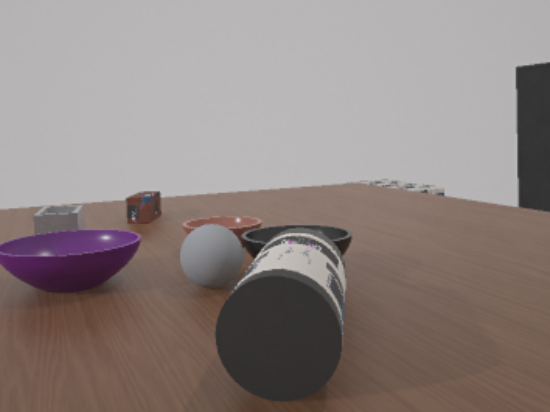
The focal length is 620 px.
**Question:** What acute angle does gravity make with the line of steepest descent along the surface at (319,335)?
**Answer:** 0°

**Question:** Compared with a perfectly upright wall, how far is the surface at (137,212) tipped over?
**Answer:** 0°

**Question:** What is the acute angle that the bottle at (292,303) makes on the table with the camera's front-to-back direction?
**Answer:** 7°

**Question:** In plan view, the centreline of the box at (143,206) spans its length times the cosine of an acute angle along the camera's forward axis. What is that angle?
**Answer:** 3°

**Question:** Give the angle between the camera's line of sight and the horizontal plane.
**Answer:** 8°

